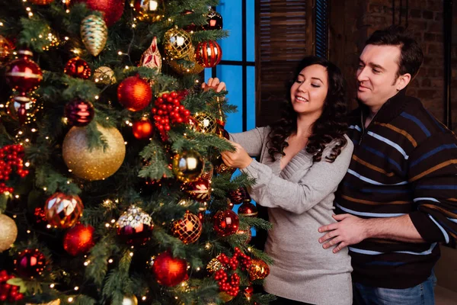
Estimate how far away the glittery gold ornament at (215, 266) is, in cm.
132.3
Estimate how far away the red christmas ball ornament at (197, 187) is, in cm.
122.0
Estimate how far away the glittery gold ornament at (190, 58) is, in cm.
131.1
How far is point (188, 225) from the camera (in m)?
1.15
